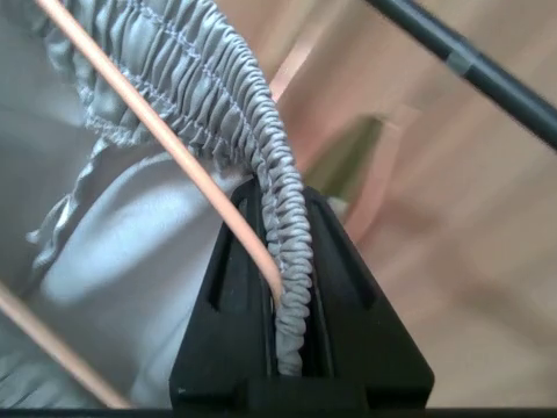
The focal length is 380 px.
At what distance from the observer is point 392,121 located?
549mm

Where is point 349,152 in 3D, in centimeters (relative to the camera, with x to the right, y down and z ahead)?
(10.7, -8.7, 59.0)

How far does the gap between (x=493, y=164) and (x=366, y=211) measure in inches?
7.76

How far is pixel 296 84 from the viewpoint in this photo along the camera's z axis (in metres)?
0.60

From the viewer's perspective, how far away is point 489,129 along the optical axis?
1.614 ft

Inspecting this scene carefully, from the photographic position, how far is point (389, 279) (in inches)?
26.07

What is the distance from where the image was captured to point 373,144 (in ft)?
1.87

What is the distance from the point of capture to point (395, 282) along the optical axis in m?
0.66

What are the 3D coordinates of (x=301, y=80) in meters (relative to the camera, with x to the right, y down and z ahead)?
(0.034, -0.201, 0.596)

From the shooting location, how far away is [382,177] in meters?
0.59

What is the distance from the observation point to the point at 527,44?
17.22 inches

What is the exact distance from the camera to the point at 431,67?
1.614 feet

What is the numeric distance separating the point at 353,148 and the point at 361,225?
0.465 feet

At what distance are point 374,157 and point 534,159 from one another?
0.640 ft

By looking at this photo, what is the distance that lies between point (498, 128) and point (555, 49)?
96 mm

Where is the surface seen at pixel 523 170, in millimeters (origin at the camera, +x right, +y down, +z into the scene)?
(303, -48, 490)
